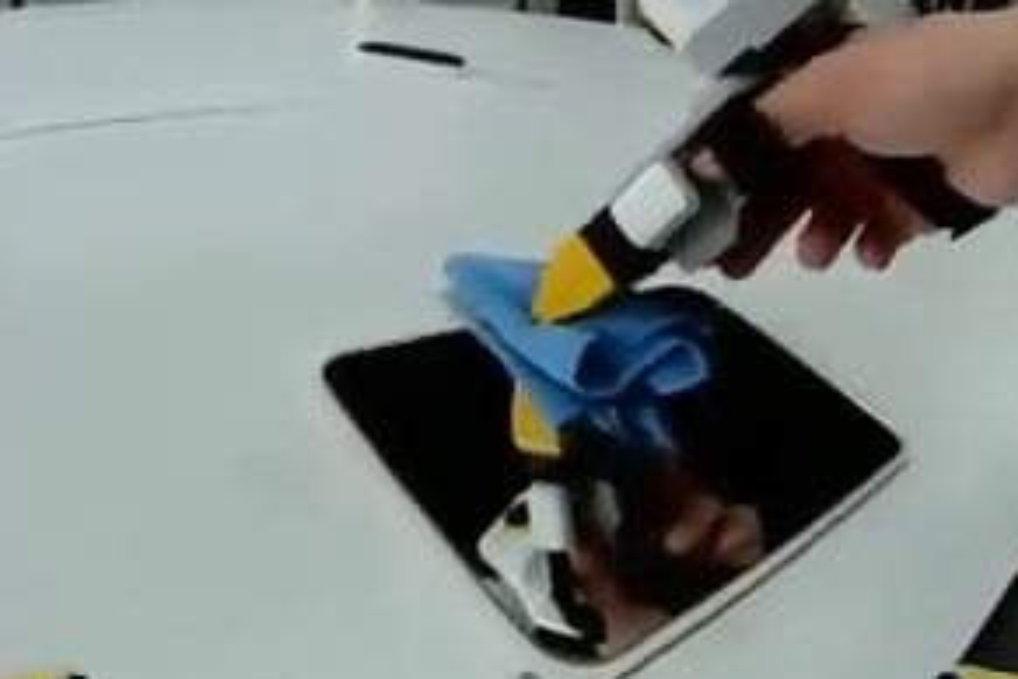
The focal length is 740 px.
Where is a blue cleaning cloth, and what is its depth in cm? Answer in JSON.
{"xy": [603, 372], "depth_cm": 29.0}
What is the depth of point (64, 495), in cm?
21.4
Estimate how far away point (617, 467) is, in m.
0.285
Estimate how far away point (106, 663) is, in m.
0.172
